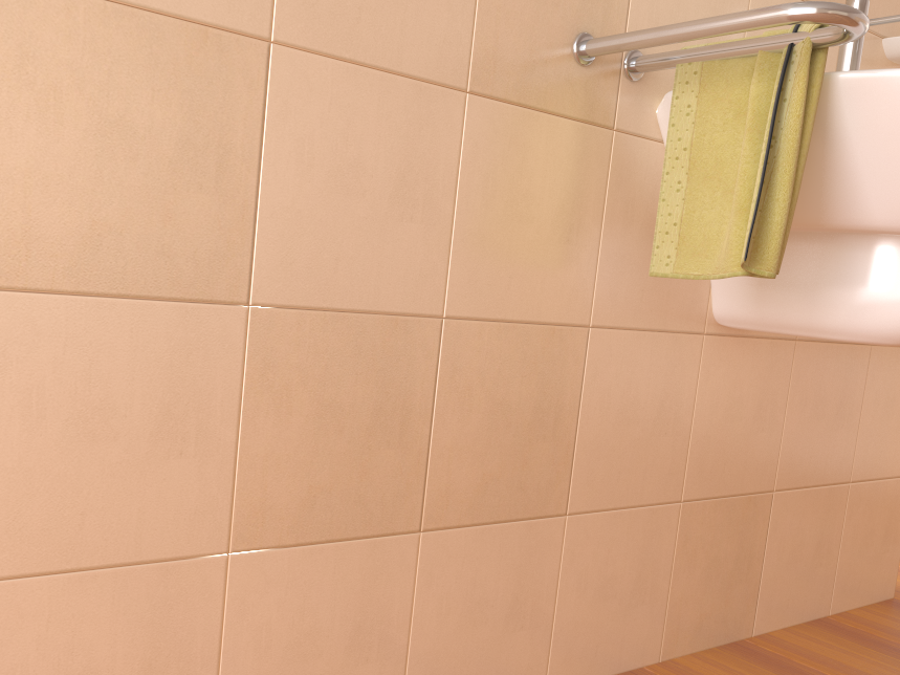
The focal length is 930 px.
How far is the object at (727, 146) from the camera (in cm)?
114.1
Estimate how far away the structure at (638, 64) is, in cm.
109.7
